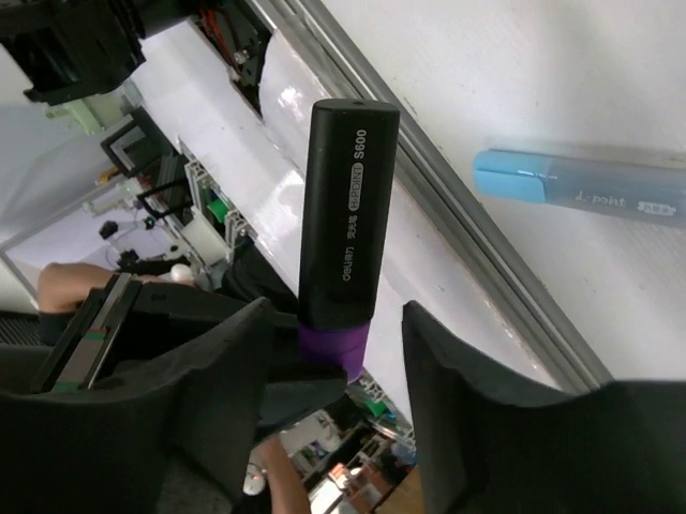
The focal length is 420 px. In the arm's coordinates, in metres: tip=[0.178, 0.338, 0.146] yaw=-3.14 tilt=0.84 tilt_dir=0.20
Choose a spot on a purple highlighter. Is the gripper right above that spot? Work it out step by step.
Purple highlighter: pixel (354, 134)
Where the gripper would land: (344, 300)
Error right in the image ≈ -0.023 m (as if seen from straight overhead; perspective puts the point's pixel right of the landing spot)
Error up in the image ≈ 0.046 m
Image right, in the arm's axes = (cos(yaw), sin(yaw)) = (cos(-3.14), sin(-3.14)) = (-1.000, -0.002)
Image up, in the arm's axes = (-sin(yaw), cos(yaw)) = (0.002, -1.000)
Move = error right × image right + error up × image up = -0.023 × (-1.000, -0.002) + 0.046 × (0.002, -1.000) = (0.023, -0.046) m
Goal = tip + move = (0.178, 0.338) + (0.023, -0.046) = (0.201, 0.292) m
Distance to move = √(0.023² + (-0.046)²) = 0.051 m
Lined up (within 0.02 m)? 0.051 ≥ 0.02, so no
